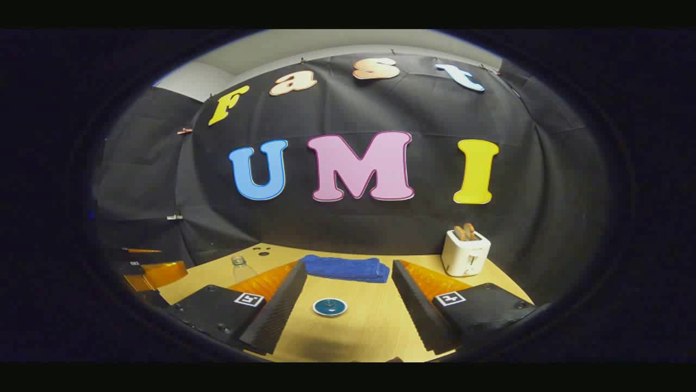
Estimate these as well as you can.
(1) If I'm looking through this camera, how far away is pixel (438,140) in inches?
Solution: 19.9 in
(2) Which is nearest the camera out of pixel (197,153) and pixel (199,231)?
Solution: pixel (197,153)
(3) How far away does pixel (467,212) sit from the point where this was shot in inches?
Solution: 21.5 in
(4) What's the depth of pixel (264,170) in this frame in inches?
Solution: 27.4 in
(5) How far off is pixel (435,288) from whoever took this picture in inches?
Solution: 3.7 in
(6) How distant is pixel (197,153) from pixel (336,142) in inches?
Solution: 35.8 in
